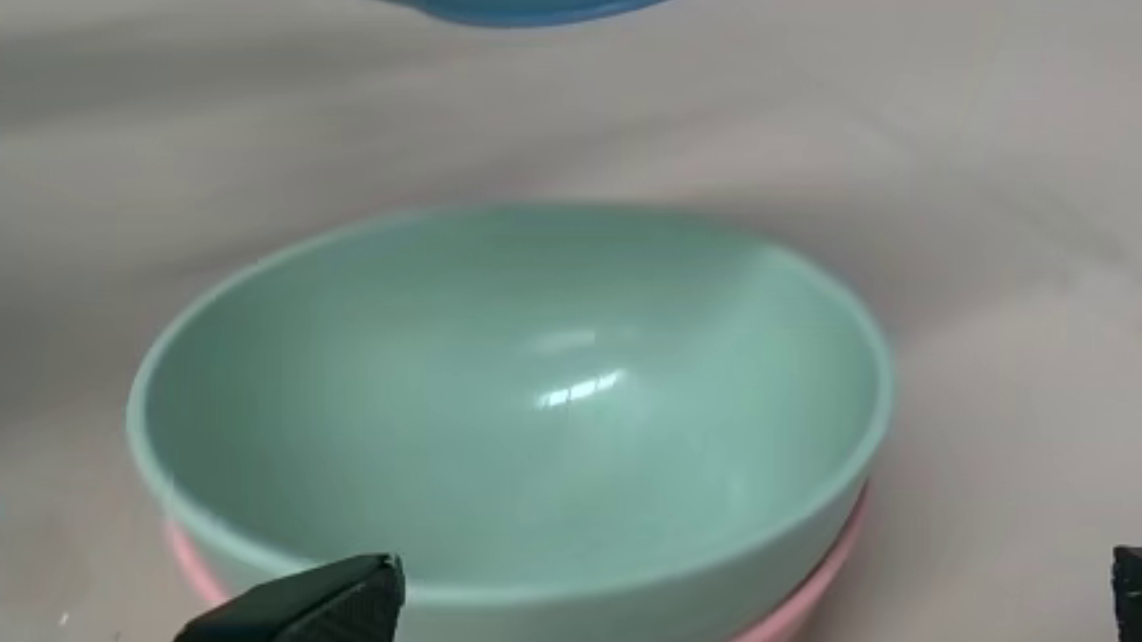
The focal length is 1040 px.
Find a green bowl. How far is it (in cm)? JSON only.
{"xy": [606, 419], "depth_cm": 25.1}
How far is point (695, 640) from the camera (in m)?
0.164
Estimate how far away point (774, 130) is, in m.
0.406
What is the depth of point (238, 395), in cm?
20.4
